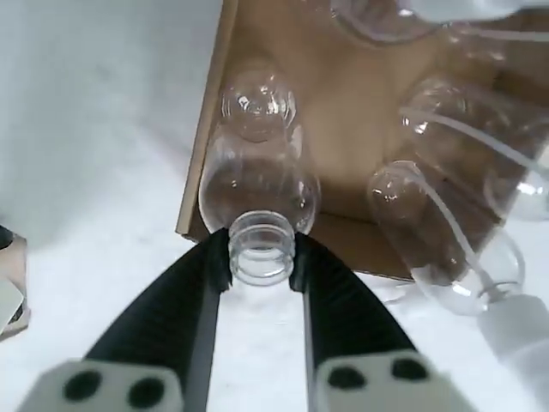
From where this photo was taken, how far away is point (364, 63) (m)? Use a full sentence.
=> Along the camera's viewing axis, point (364, 63) is 0.205 m out.
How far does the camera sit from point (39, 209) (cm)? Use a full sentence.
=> Point (39, 209) lies at roughly 21.2 cm from the camera.
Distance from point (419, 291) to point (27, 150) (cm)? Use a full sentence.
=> A straight line from point (27, 150) to point (419, 291) would be 25.5 cm long.
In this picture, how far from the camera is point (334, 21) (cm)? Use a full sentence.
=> In this image, the depth of point (334, 21) is roughly 19.3 cm.
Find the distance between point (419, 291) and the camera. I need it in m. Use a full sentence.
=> From where the picture was taken, point (419, 291) is about 0.273 m away.
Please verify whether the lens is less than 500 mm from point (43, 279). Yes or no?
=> Yes
